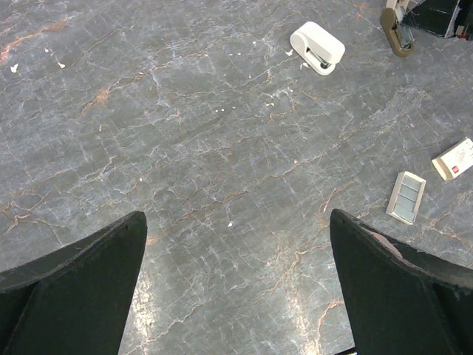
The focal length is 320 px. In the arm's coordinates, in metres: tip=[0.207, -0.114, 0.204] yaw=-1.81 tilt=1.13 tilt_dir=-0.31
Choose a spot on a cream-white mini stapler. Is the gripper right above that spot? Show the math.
Cream-white mini stapler: pixel (317, 46)
Going straight down, the gripper lands at: (211, 239)
Gap right in the image ≈ 0.118 m
Gap up in the image ≈ 0.221 m
Image right, in the arm's axes = (cos(yaw), sin(yaw)) = (cos(-1.81), sin(-1.81)) = (-0.237, -0.972)
Image up, in the arm's axes = (-sin(yaw), cos(yaw)) = (0.972, -0.237)
Move = gap right × image right + gap up × image up = 0.118 × (-0.237, -0.972) + 0.221 × (0.972, -0.237) = (0.187, -0.167) m
Target = tip + move = (0.207, -0.114) + (0.187, -0.167) = (0.394, -0.281) m
Distance to move = √(0.187² + (-0.167)²) = 0.251 m
Lined up (within 0.02 m)? 0.251 ≥ 0.02, so no
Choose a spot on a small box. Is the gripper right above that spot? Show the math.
Small box: pixel (463, 154)
Going straight down, the gripper lands at: (211, 239)
Gap right in the image ≈ 0.308 m
Gap up in the image ≈ 0.103 m
Image right, in the arm's axes = (cos(yaw), sin(yaw)) = (cos(-1.81), sin(-1.81)) = (-0.237, -0.972)
Image up, in the arm's axes = (-sin(yaw), cos(yaw)) = (0.972, -0.237)
Move = gap right × image right + gap up × image up = 0.308 × (-0.237, -0.972) + 0.103 × (0.972, -0.237) = (0.027, -0.324) m
Target = tip + move = (0.207, -0.114) + (0.027, -0.324) = (0.234, -0.438) m
Distance to move = √(0.027² + (-0.324)²) = 0.325 m
Lined up (within 0.02 m)? 0.325 ≥ 0.02, so no
